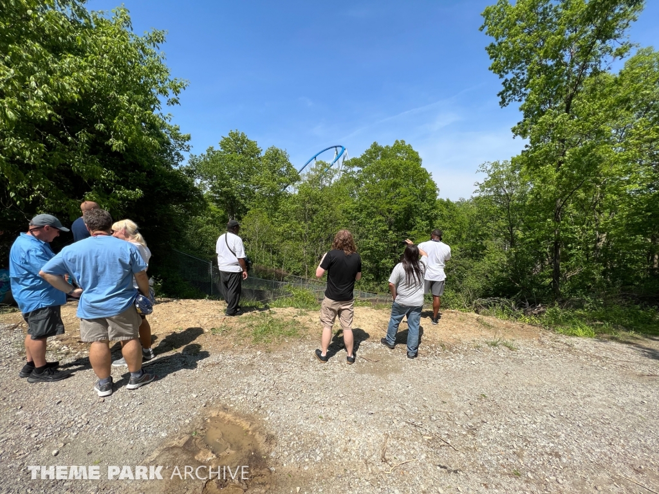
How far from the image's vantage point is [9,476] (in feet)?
6.16

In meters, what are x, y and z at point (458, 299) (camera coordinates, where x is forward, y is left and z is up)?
(8.63, -4.09, -1.66)

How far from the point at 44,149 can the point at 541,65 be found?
48.1ft

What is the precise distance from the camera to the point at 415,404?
2992 mm

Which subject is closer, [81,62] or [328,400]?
[328,400]

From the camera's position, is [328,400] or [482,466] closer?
[482,466]

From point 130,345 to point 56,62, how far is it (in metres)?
6.32

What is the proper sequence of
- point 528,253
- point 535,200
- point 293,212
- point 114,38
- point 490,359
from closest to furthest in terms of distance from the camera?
point 490,359 < point 114,38 < point 535,200 < point 528,253 < point 293,212

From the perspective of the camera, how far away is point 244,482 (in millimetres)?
1990

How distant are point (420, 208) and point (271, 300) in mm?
14503

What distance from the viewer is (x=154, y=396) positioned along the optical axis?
2.87m

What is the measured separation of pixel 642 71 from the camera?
8.59 metres

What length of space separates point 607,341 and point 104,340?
833 centimetres

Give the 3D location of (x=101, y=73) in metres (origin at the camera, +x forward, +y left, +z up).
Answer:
(6.05, 5.07, 3.85)

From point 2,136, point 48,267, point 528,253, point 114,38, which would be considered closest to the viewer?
point 48,267

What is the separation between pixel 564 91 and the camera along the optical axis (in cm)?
941

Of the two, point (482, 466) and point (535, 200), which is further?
point (535, 200)

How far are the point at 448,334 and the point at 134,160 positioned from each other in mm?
11593

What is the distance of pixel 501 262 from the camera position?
12266 millimetres

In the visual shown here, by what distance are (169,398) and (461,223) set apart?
24.3 m

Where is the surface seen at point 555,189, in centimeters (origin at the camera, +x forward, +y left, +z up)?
(823, -681, 174)

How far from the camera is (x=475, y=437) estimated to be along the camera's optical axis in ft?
8.33

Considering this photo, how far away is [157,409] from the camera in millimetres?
2682
